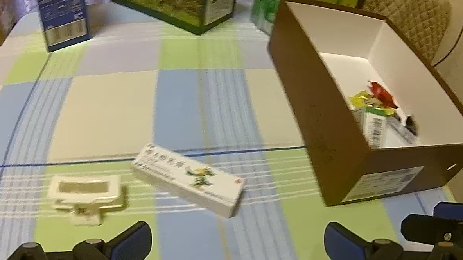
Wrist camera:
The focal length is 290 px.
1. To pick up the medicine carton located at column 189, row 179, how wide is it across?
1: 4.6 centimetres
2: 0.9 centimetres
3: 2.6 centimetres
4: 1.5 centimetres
1
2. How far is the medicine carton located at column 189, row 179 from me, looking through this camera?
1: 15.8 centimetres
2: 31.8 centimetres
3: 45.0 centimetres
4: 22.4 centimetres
2
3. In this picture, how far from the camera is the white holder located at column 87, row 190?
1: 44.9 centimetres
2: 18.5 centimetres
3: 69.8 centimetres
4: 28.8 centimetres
4
